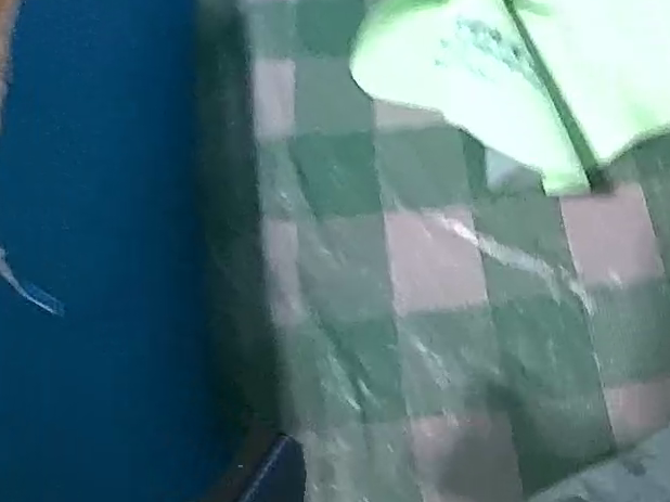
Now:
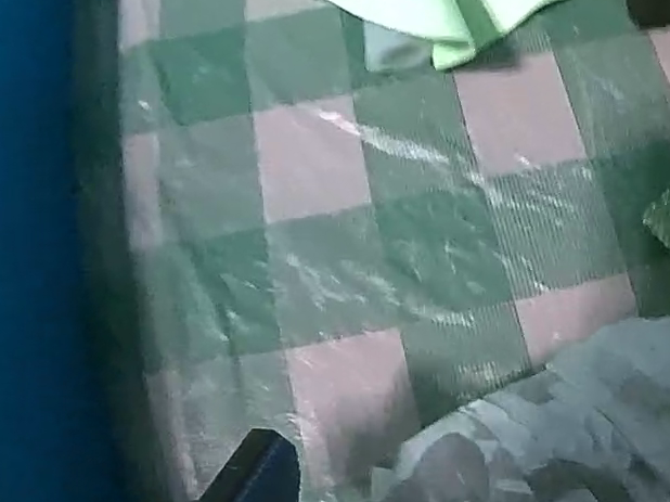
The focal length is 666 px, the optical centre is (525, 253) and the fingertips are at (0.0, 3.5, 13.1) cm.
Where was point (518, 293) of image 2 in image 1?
[607, 385]
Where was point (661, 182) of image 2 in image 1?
out of view
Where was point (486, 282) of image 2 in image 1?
[581, 375]
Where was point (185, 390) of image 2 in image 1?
[321, 449]
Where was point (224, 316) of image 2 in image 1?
[358, 388]
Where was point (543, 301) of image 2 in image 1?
[628, 394]
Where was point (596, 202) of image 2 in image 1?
out of view
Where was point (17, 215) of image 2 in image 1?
[163, 282]
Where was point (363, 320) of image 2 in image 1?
[479, 400]
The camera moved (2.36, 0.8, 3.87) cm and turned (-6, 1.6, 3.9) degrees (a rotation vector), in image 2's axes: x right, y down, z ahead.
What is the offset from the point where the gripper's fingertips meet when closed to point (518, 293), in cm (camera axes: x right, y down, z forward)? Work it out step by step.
Same point in image 1: (607, 385)
Lens distortion: small
Corrected for the turn = (607, 385) rotated by (6, -1.6, -3.9) degrees = (593, 308)
Shift in x = 593 - 518 = 75 px
Pixels from centre = 593 - 525 = 68 px
Depth = (focal length · move right - pixels from centre · move ahead) / shift = (666 · 2.36 - 68 · 3.87) / 75 = (1571.76 - 263.16) / 75 = 1308.6 / 75 = 17.4 cm
Right of the camera = (x - centre x) · depth / focal length = (518 - 525) · 17.4 / 666 = -0.2 cm
Down from the camera = (y - centre y) · depth / focal length = (293 - 253) · 17.4 / 666 = 1.0 cm
Offset = (right, down, depth) - fingertips = (-0.2, 1.0, 17.4) - (0.0, 3.5, 13.1) = (-0.2, -2.5, 4.3) cm
If I closed now, would that point be between the fingertips? no
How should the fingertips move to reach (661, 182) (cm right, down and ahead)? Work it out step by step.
Same point in image 1: out of view, so can't triangulate
Estimated depth ≈ 17.9 cm
Right of the camera = (x - centre x) · depth / focal length = (661 - 525) · 17.9 / 666 = 3.7 cm
Down from the camera = (y - centre y) · depth / focal length = (182 - 253) · 17.9 / 666 = -1.9 cm
Offset = (right, down, depth) - fingertips = (3.7, -1.9, 17.9) - (0.0, 3.5, 13.1) = (3.7, -5.4, 4.8) cm
If I closed now, would that point be between the fingertips? no
